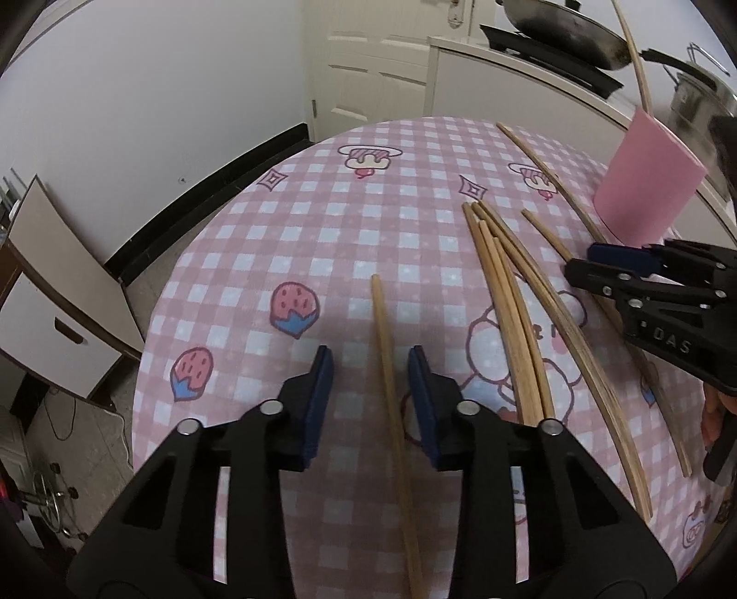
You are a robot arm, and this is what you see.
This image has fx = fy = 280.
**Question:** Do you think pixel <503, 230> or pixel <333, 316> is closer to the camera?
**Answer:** pixel <333, 316>

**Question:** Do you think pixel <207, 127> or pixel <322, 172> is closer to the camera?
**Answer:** pixel <322, 172>

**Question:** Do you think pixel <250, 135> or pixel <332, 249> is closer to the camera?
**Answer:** pixel <332, 249>

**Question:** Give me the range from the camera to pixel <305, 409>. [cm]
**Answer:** 7.8

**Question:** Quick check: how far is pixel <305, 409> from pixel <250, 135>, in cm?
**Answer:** 156.4

